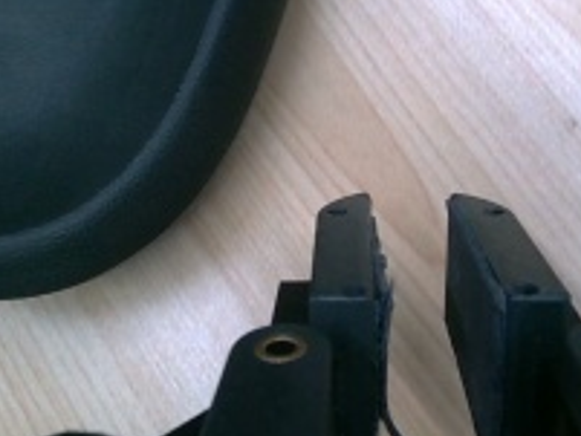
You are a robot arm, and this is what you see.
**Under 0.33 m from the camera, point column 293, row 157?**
yep

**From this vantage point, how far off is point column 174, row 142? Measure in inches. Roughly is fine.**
about 5 in

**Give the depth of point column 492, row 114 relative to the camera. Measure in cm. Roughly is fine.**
about 13 cm

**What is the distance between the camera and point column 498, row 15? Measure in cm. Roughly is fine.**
about 13 cm

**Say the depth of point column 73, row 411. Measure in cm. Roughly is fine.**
about 13 cm

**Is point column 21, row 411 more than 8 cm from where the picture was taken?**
yep

